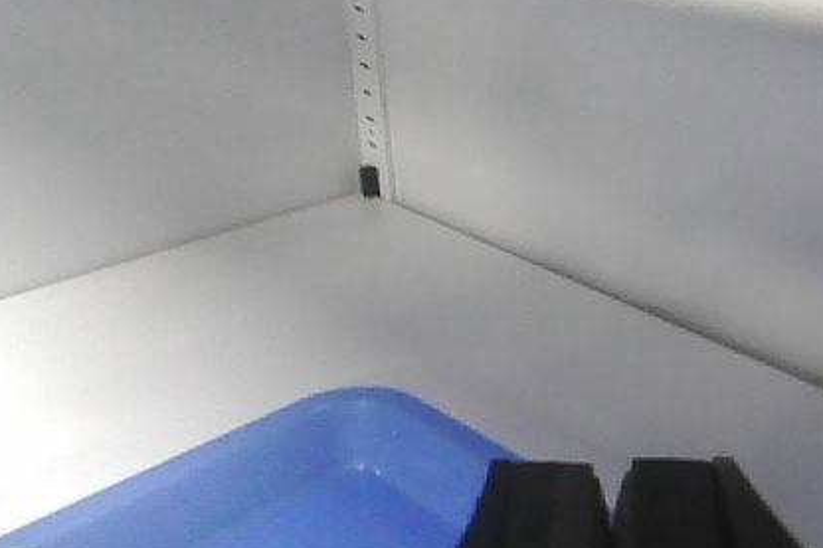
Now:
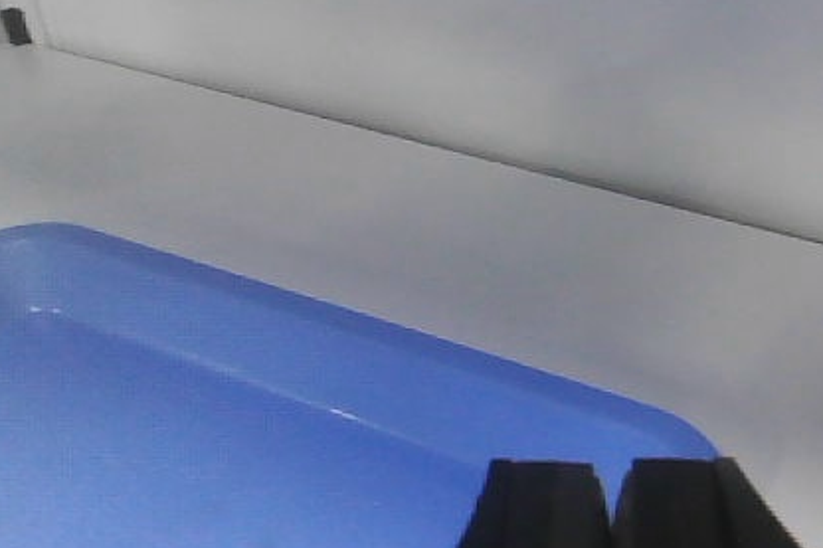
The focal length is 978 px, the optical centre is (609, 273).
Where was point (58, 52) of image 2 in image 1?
[401, 208]
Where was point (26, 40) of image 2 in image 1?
[376, 194]
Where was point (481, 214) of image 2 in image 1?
[776, 432]
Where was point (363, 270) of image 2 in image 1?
hidden
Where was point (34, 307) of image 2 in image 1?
[360, 465]
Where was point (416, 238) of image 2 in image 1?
[709, 449]
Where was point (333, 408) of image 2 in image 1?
out of view
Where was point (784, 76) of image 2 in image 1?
out of view
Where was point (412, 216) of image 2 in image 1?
[706, 423]
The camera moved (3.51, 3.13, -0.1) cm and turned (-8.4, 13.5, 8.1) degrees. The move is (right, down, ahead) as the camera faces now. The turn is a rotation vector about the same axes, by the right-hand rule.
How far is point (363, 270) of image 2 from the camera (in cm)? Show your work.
Match in image 1: hidden, so can't triangulate
Depth ~ 43.5 cm
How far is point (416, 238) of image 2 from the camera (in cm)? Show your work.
Match in image 1: (709, 449)
Lens distortion: small
Without the rotation = (709, 449) rotated by (8.4, -13.5, -8.1) degrees = (492, 304)
Disparity in x = 492 - 416 = 76 px
Pixels from centre = 492 - 609 = -117 px
Depth = (focal length * move right - pixels from centre * move ahead) / disparity = (978 * 3.51 - (-117) * (-0.1)) / 76 = (3432.78 - 11.7) / 76 = 3421.08 / 76 = 45.0 cm
